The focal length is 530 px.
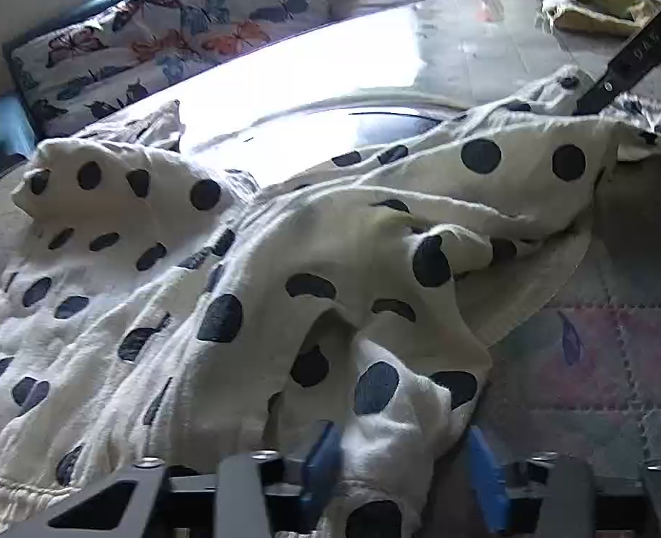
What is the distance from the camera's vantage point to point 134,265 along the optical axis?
318 mm

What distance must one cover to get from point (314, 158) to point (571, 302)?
8.56 inches

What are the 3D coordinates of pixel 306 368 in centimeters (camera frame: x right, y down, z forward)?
(-0.9, 3.8, 20.2)

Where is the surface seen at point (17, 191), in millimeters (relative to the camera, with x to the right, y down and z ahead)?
(-252, -64, 367)

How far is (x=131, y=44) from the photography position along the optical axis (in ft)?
5.155

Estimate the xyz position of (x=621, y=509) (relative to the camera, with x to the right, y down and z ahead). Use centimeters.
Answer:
(5.0, 4.2, 7.6)

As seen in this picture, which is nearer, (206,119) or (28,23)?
(206,119)

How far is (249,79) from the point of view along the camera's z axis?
558 millimetres

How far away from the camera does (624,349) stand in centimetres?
20.4

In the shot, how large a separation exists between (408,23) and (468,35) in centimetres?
10.3

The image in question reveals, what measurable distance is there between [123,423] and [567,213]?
0.768 feet

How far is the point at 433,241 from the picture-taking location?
0.716 ft

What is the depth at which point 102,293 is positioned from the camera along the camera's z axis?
11.89 inches

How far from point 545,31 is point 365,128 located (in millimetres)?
323

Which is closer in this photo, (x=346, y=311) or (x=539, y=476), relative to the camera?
(x=539, y=476)

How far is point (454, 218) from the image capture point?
0.809 feet

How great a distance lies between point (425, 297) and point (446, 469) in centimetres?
7.1

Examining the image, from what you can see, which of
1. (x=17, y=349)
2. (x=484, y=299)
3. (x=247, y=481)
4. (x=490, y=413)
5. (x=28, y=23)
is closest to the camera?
(x=247, y=481)

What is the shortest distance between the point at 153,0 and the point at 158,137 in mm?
1437

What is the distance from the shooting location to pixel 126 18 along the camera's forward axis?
5.102 ft

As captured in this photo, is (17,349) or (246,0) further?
(246,0)

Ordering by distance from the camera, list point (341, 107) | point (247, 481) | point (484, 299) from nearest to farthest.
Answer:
point (247, 481), point (484, 299), point (341, 107)

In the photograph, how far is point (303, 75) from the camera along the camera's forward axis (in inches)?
21.01
